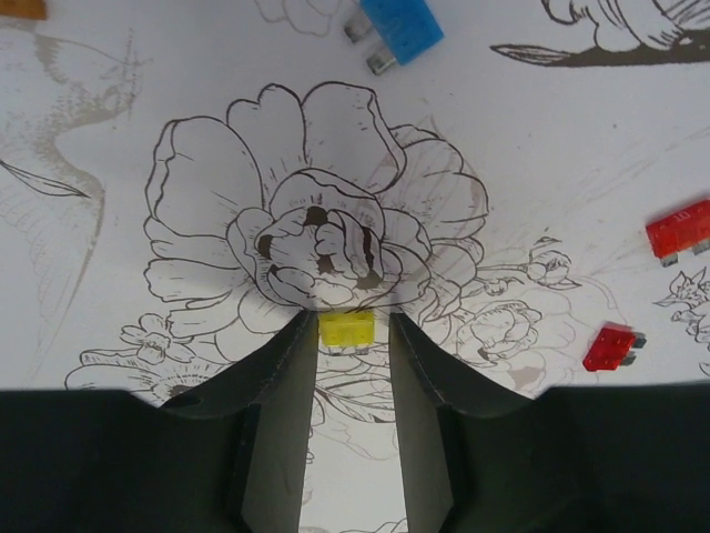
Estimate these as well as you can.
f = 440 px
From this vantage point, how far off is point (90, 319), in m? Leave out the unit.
0.151
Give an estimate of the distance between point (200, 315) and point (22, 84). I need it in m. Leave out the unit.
0.082
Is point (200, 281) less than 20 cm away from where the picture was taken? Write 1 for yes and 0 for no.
1
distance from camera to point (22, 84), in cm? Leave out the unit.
11.1
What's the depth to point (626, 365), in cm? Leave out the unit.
16.9
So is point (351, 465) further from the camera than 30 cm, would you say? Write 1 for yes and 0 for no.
0
